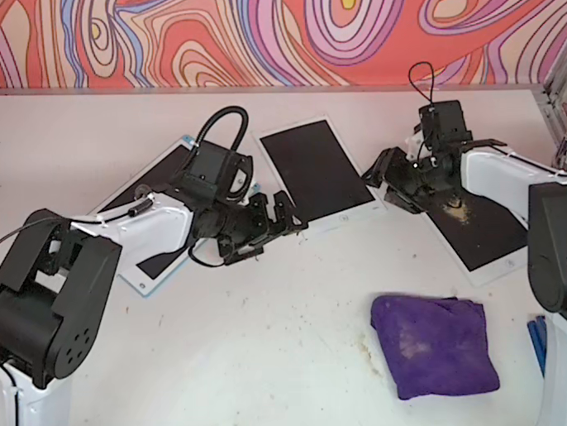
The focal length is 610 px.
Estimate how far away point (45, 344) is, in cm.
51.1
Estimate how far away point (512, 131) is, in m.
1.198
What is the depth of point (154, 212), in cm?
66.6
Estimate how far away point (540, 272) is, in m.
0.608
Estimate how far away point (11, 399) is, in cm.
56.9
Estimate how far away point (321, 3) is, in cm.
112.9
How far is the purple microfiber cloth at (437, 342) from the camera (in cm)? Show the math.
Edge pixels: (384, 347), (490, 337)
Physical size ≈ 15.6 cm
Size in pixels = √((490 − 384)² + (347 − 337)²) = 106 px
Depth = focal length × physical size / size in pixels = 610 × 15.6 / 106 = 89.8 cm
